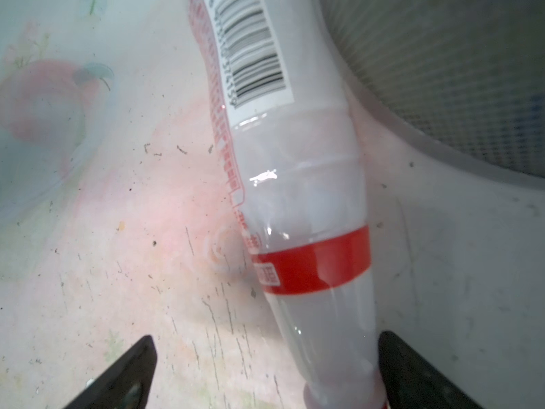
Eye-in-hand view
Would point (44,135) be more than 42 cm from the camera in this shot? no
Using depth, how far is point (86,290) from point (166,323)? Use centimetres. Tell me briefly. That's roughly 7.7 cm.
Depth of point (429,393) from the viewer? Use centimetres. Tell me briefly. Maybe 6.4 cm.
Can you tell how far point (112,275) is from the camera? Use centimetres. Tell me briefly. Somewhere near 15.6 cm.
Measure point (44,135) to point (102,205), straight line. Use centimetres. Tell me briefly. Just about 10.3 cm.
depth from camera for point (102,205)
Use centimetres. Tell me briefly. Maybe 16.8 cm.
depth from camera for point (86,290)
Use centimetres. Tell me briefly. Depth: 16.3 cm.
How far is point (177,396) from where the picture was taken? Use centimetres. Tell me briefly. 12.9 cm.
